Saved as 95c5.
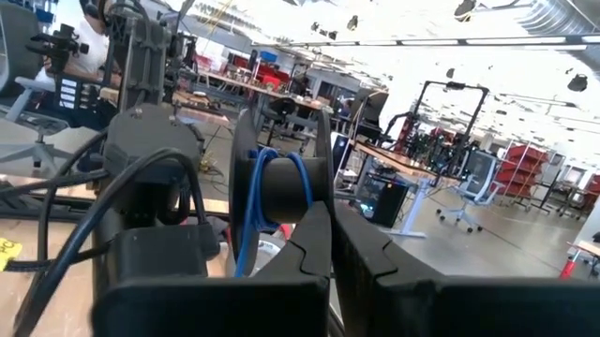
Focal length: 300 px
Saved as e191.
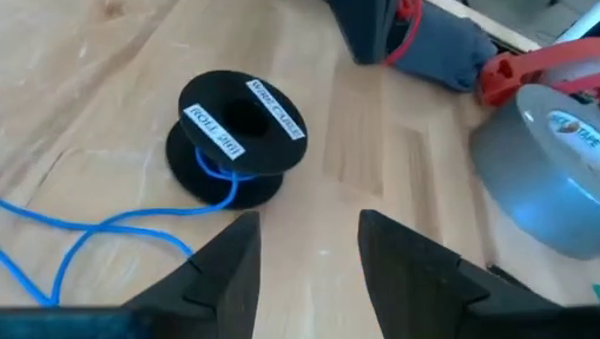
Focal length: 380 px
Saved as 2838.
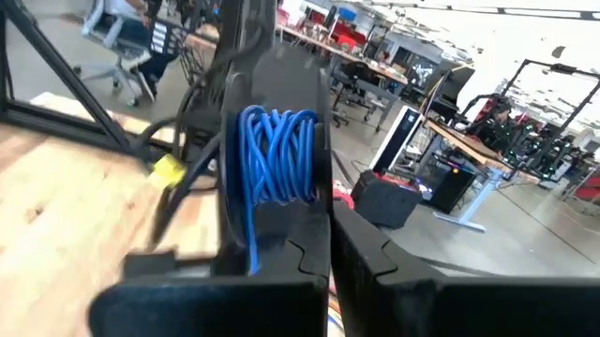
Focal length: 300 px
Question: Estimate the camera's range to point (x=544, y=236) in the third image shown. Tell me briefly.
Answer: It's about 153.3 inches away.

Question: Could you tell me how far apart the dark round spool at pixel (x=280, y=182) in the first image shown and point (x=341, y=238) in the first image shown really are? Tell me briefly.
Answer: Looks like 1.9 inches.

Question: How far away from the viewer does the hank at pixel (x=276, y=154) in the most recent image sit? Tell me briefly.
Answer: That's 4.5 inches.

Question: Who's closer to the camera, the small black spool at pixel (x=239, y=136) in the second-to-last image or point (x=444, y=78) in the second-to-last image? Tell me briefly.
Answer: The nearer one is the small black spool at pixel (x=239, y=136) in the second-to-last image.

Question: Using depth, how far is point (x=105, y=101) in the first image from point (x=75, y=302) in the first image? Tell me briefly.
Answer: Best guess: 72.4 inches.

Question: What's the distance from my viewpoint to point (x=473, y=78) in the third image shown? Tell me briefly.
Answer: It's 144.0 inches away.

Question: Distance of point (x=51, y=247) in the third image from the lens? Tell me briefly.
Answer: Somewhere near 15.2 inches.

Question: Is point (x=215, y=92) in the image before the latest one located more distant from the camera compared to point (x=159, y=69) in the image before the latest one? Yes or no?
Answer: no

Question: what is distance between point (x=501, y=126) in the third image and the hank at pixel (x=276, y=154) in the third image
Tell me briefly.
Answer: They're about 150.9 inches apart.

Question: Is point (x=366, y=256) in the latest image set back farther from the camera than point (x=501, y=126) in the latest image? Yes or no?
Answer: no

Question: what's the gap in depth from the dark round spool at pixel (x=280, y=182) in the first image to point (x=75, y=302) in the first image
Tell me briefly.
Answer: 11.4 inches.

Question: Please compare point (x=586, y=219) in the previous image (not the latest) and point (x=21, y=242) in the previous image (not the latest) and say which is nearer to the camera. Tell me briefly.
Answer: It's point (x=21, y=242) in the previous image (not the latest).

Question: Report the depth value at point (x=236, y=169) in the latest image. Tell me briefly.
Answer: Somewhere near 4.5 inches.

